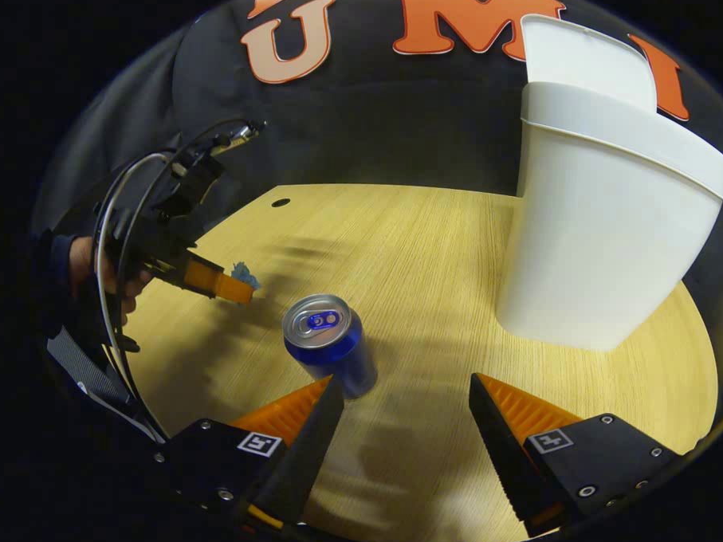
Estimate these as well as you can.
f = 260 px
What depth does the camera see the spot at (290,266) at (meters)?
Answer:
0.41
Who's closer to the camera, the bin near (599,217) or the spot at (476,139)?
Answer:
bin near (599,217)
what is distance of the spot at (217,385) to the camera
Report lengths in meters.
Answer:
0.25
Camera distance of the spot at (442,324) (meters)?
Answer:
0.28
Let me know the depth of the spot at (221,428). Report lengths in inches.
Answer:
3
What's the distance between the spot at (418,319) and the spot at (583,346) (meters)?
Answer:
0.20
